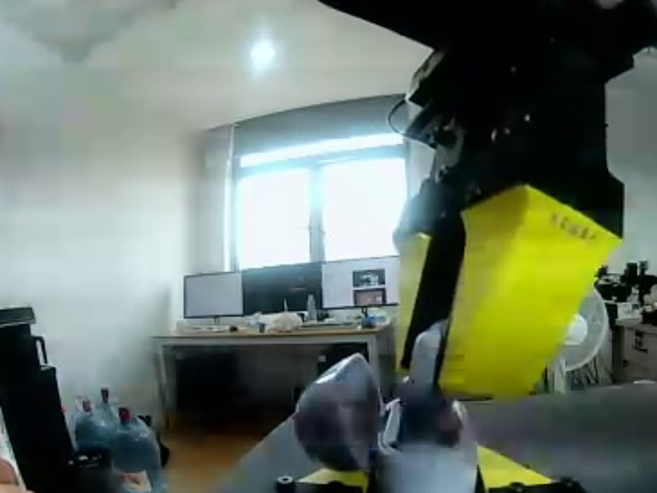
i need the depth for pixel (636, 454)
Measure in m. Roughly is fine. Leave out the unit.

0.27

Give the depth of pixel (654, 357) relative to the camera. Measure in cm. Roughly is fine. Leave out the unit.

102

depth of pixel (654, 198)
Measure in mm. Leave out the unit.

2092

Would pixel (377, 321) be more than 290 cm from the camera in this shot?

No.

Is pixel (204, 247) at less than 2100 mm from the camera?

No.

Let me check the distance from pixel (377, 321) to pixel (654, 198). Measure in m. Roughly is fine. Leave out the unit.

2.33

